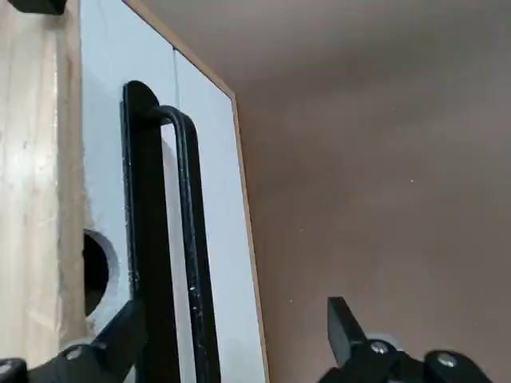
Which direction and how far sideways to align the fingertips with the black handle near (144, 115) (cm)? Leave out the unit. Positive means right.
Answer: -6
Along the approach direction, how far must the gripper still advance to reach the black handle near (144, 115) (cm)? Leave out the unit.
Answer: 3
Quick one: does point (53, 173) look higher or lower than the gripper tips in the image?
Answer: higher
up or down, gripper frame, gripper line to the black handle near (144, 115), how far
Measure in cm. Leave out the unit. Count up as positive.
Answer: +10
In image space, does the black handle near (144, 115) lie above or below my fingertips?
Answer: above
